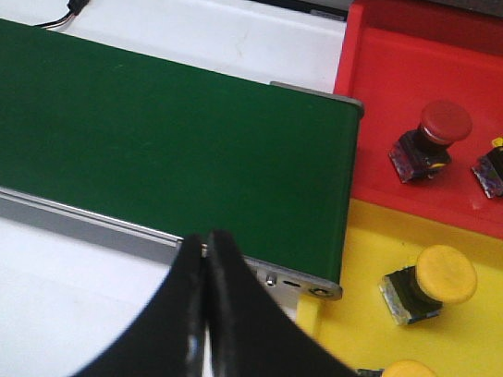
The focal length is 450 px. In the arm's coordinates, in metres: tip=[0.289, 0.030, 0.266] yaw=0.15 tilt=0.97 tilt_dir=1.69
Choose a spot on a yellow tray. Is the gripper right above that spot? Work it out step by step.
Yellow tray: at (459, 344)
Where the gripper would land: below the picture
Offset right in the picture ≈ 0.191 m
Offset up in the picture ≈ 0.031 m
Picture right, in the arm's axes = (cos(yaw), sin(yaw)) = (cos(0.15), sin(0.15)) = (0.989, 0.149)
Picture up, in the arm's axes = (-sin(yaw), cos(yaw)) = (-0.149, 0.989)
Move = offset right × picture right + offset up × picture up = 0.191 × (0.989, 0.149) + 0.031 × (-0.149, 0.989) = (0.184, 0.059) m
Target = tip + move = (0.289, 0.030) + (0.184, 0.059) = (0.473, 0.089) m
Length of the move = √(0.184² + 0.059²) = 0.193 m
Lined up (within 0.02 m)? 0.193 ≥ 0.02, so no
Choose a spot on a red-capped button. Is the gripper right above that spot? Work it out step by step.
Red-capped button: at (446, 122)
Where the gripper would land: below the picture
Offset right in the picture ≈ 0.187 m
Offset up in the picture ≈ 0.172 m
Picture right, in the arm's axes = (cos(yaw), sin(yaw)) = (cos(0.15), sin(0.15)) = (0.989, 0.149)
Picture up, in the arm's axes = (-sin(yaw), cos(yaw)) = (-0.149, 0.989)
Move = offset right × picture right + offset up × picture up = 0.187 × (0.989, 0.149) + 0.172 × (-0.149, 0.989) = (0.159, 0.198) m
Target = tip + move = (0.289, 0.030) + (0.159, 0.198) = (0.448, 0.228) m
Length of the move = √(0.159² + 0.198²) = 0.254 m
Lined up (within 0.02 m)? 0.254 ≥ 0.02, so no
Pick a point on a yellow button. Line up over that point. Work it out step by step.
Yellow button: at (446, 274)
Where the gripper would land: below the picture
Offset right in the picture ≈ 0.154 m
Offset up in the picture ≈ 0.057 m
Picture right, in the arm's axes = (cos(yaw), sin(yaw)) = (cos(0.15), sin(0.15)) = (0.989, 0.149)
Picture up, in the arm's axes = (-sin(yaw), cos(yaw)) = (-0.149, 0.989)
Move = offset right × picture right + offset up × picture up = 0.154 × (0.989, 0.149) + 0.057 × (-0.149, 0.989) = (0.144, 0.079) m
Target = tip + move = (0.289, 0.030) + (0.144, 0.079) = (0.433, 0.109) m
Length of the move = √(0.144² + 0.079²) = 0.164 m
Lined up before moving (within 0.02 m)? 0.164 ≥ 0.02, so no
